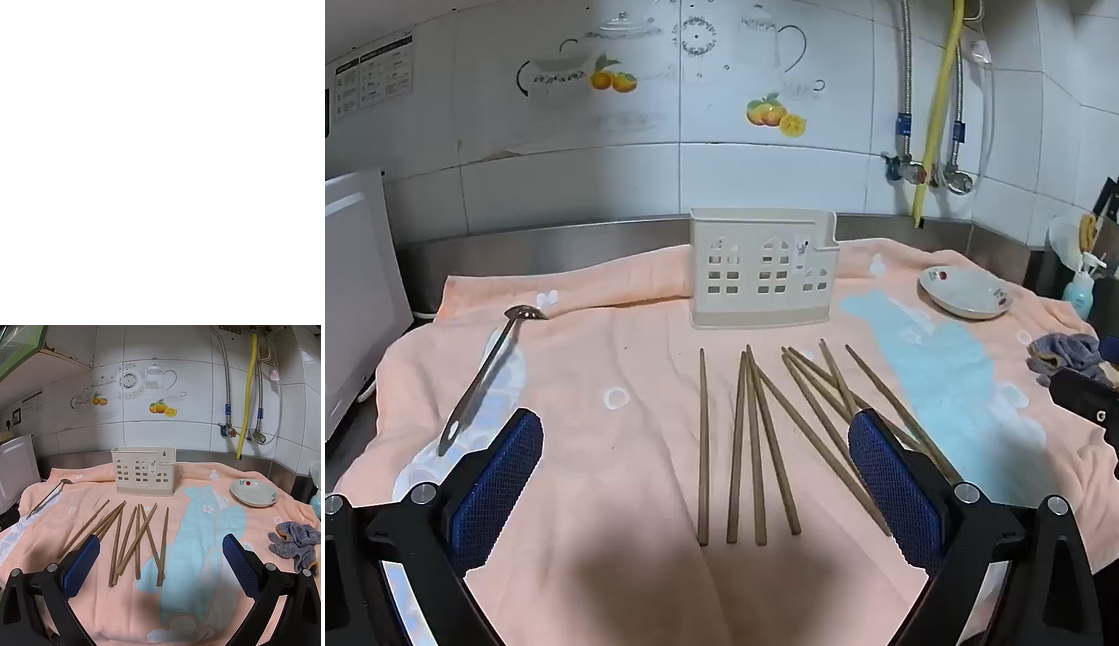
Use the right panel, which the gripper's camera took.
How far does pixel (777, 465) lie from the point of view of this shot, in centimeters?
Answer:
28.8 cm
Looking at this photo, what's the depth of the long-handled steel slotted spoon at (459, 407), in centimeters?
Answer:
30.2 cm
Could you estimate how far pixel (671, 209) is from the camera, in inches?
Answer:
21.2 in
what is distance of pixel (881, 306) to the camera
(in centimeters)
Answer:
56.3 cm
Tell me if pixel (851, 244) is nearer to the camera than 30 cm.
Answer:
no
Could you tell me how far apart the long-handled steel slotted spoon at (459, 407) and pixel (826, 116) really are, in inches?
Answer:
25.1 in
